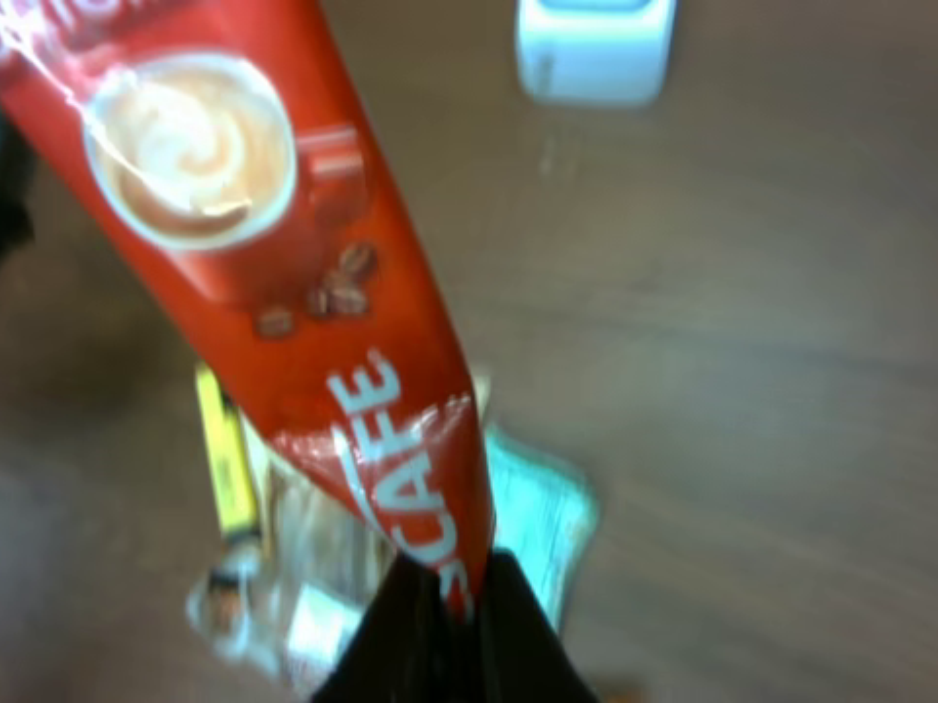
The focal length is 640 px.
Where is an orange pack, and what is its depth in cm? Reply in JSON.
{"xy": [178, 98], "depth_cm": 5.8}
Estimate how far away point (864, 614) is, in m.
0.33
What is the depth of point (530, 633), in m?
0.07
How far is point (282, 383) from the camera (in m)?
0.07
